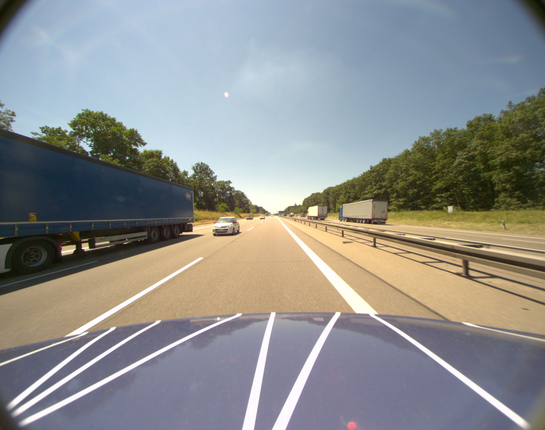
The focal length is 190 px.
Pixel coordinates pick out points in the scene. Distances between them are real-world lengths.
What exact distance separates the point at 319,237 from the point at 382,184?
61.8m

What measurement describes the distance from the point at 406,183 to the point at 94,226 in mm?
63558

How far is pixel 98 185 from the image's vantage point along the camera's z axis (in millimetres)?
7738

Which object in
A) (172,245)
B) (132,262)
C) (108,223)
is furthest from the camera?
(172,245)

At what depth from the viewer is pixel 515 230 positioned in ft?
60.9

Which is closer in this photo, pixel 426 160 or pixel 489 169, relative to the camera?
pixel 489 169

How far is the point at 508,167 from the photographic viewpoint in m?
32.2

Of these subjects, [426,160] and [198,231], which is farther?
[426,160]

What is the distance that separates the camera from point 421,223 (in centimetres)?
3082

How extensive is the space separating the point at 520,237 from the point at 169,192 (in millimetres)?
25992

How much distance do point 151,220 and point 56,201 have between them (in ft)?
15.8

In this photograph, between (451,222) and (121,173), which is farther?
(451,222)

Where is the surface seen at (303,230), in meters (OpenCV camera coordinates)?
(3.00, 1.27, 19.04)

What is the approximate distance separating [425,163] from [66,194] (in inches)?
2966

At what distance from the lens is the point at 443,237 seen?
1360cm

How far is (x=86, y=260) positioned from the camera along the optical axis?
7879 millimetres

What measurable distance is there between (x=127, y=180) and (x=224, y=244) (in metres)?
5.72

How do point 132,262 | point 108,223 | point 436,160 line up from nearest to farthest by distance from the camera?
1. point 132,262
2. point 108,223
3. point 436,160

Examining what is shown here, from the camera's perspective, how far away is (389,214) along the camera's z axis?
95.4ft

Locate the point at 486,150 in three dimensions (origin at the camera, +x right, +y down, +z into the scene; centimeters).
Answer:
(3873, -1213, 3488)

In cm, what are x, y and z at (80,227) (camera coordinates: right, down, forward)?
(-703, 37, 698)

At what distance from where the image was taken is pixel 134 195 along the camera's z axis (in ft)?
31.9

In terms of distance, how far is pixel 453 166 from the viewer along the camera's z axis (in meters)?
39.7
